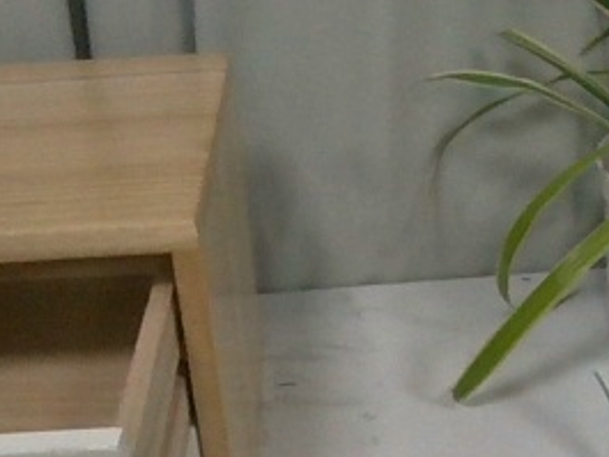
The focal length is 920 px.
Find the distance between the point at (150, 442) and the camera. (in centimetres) 27.6
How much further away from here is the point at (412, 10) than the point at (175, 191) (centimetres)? 24.4
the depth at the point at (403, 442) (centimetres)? 53.9
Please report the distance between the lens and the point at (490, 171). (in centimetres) 66.0
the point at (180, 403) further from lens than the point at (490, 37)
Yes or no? No
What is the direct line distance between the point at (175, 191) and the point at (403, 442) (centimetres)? 25.1
